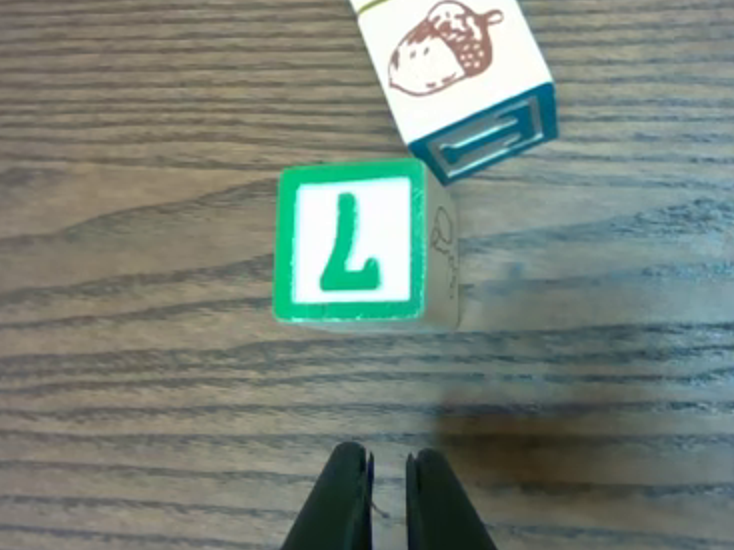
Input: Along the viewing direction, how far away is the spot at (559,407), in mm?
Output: About 133 mm.
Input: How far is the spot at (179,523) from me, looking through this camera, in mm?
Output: Its depth is about 156 mm.
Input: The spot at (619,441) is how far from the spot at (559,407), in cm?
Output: Roughly 1.3 cm in a straight line.
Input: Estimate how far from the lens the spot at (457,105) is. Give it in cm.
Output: I'd say 11.9 cm.
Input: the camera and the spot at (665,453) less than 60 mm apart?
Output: No.
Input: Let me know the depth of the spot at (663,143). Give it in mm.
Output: It's roughly 134 mm from the lens.
